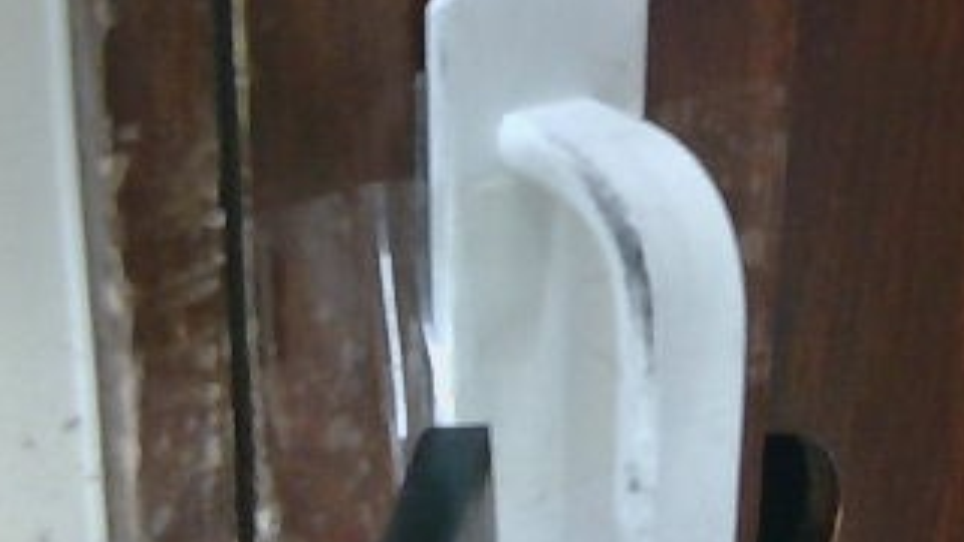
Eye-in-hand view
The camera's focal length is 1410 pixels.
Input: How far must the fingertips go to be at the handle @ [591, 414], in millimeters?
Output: 32 millimeters
